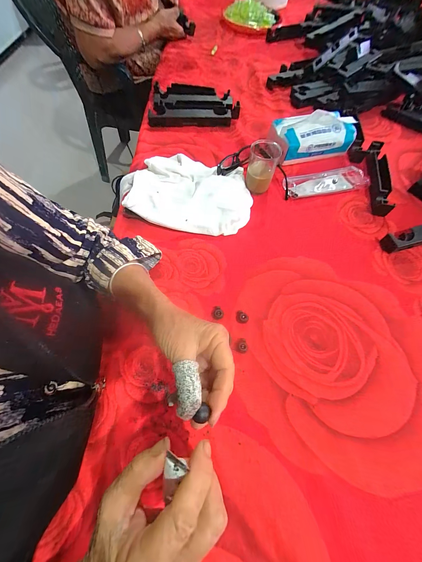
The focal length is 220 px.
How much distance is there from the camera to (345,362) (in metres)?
0.298

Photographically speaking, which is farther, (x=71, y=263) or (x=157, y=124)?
(x=157, y=124)

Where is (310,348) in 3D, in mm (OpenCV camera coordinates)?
(141, 96, 308)

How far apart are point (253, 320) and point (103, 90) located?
90.4 centimetres

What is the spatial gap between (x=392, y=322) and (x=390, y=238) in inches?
5.77

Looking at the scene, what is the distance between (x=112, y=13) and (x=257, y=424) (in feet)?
3.229

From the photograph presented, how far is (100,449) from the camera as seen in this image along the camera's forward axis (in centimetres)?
24.3

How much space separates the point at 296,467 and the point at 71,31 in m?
1.122

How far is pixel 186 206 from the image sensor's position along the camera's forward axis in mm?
382

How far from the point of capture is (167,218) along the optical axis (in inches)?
14.91

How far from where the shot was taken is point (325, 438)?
0.844 ft

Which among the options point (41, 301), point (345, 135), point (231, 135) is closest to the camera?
point (41, 301)

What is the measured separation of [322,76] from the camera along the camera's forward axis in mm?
572

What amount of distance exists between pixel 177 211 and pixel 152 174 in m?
0.100

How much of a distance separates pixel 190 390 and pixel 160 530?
79mm

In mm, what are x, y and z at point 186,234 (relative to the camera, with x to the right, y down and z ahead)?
(-45, -83, 388)

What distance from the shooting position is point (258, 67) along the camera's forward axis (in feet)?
2.115

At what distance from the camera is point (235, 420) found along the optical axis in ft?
0.870

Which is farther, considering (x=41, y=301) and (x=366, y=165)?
(x=366, y=165)

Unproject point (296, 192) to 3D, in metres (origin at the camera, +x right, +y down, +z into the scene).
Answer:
(0.164, -0.171, 0.418)

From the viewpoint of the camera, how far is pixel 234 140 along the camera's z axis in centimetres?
49.7

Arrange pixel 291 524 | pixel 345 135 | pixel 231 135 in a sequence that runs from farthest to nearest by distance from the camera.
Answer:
1. pixel 231 135
2. pixel 345 135
3. pixel 291 524
